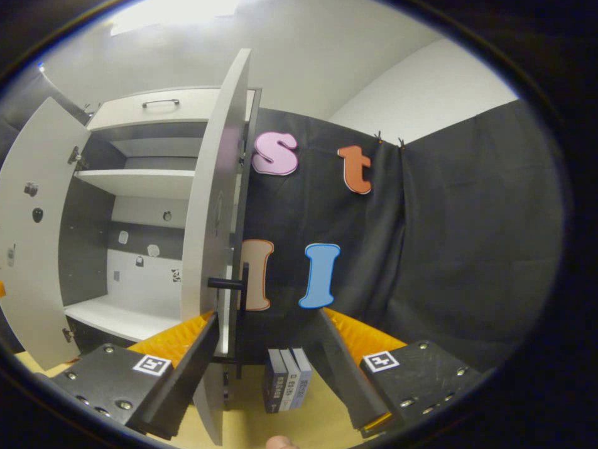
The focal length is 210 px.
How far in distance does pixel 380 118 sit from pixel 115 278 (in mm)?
1882

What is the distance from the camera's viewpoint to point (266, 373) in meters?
0.447

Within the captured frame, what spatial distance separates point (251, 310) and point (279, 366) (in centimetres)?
32.5

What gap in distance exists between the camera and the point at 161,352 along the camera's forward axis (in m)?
0.068

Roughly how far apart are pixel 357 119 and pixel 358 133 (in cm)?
81.9

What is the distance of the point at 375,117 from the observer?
1295 millimetres

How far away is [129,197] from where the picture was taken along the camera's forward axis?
54.9cm

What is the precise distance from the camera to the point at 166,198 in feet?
1.879

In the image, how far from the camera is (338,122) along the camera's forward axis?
1.816 m

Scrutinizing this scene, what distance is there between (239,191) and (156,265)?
48.4cm

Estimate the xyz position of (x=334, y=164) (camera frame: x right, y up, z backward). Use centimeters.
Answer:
(16.1, 29.2, -83.7)

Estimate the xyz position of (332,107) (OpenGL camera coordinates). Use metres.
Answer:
(0.421, 1.416, -1.841)

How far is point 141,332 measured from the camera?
1.020ft

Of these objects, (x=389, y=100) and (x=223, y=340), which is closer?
(x=223, y=340)

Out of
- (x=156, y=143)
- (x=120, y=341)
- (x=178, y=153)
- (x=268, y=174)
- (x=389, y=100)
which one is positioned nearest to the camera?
(x=120, y=341)

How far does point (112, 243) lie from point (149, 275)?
0.213 m

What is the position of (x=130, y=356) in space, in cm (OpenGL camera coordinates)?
(-7.5, -7.2, -4.9)

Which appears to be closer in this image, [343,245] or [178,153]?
[178,153]

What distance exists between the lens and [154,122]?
0.345m

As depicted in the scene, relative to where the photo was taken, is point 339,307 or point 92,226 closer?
point 92,226

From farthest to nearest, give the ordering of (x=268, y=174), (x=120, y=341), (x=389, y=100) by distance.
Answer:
1. (x=389, y=100)
2. (x=268, y=174)
3. (x=120, y=341)

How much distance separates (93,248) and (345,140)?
45.64 inches

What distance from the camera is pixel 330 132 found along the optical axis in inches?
34.14
